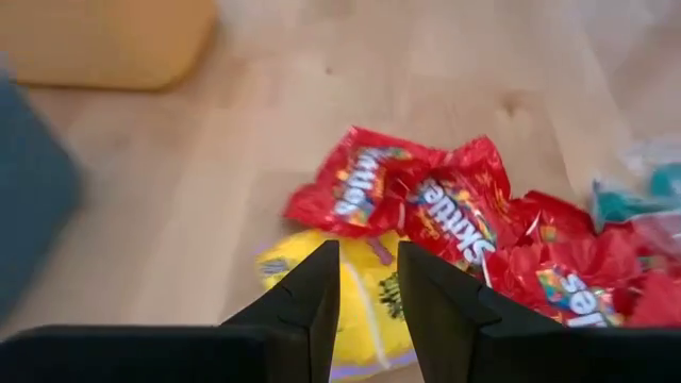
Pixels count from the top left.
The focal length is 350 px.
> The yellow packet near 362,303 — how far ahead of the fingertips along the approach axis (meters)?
Roughly 0.036 meters ahead of the tips.
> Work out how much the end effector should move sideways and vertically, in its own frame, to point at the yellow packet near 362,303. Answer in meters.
Shift 0.001 meters left and 0.046 meters down.
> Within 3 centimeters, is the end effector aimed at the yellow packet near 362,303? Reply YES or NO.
NO
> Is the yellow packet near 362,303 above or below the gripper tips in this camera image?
In the camera image, the yellow packet near 362,303 is below the gripper tips.
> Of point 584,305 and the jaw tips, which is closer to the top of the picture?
The jaw tips are nearer the top of the picture than point 584,305.
